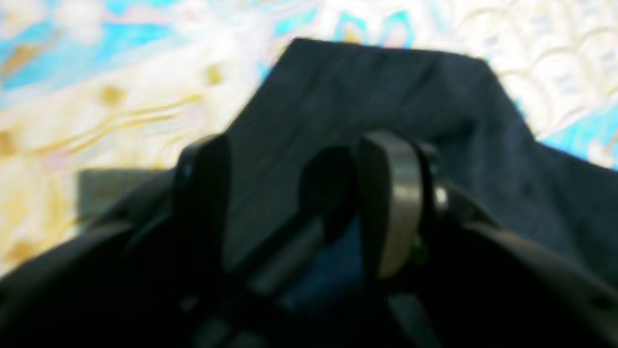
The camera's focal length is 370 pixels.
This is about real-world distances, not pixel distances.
Any idea how far point <602, 36> is from point <346, 30>? Roughly is fine.
13 centimeters or so.

what is distance between point <485, 190> and point <34, 213>
Roughly is fine.
It's about 15 centimeters.

the depth at point <51, 154>? Roughly is fine.
Roughly 12 centimeters.

How far does point <72, 69> lie from the point of view of this shot? Roughly is fine.
I'd estimate 12 centimeters.

